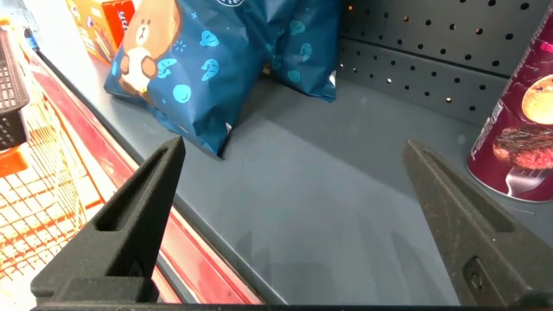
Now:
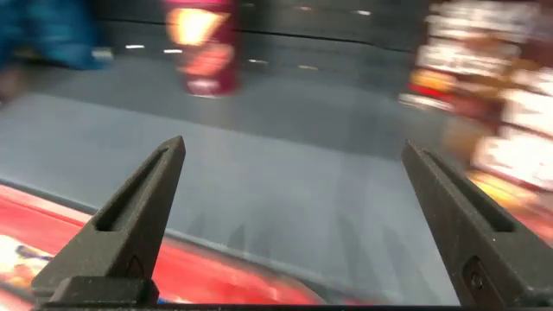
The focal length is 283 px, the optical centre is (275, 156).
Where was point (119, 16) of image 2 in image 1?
[351, 32]
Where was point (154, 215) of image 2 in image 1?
on the gripper
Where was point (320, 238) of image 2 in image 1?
out of view
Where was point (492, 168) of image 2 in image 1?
out of view
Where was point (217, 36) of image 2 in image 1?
out of view
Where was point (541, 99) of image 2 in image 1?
out of view
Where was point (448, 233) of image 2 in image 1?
on the gripper
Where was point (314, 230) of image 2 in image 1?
out of view
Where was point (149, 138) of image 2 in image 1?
[417, 245]
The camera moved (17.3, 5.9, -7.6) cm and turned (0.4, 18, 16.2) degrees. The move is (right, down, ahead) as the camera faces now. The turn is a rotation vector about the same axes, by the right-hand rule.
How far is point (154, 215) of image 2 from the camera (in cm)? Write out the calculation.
Same point in image 1: it moves with the camera, so can't triangulate
Estimated depth ≈ 9.0 cm
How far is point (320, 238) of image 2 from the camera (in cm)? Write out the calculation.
Same point in image 1: out of view, so can't triangulate
Estimated depth ≈ 18.6 cm
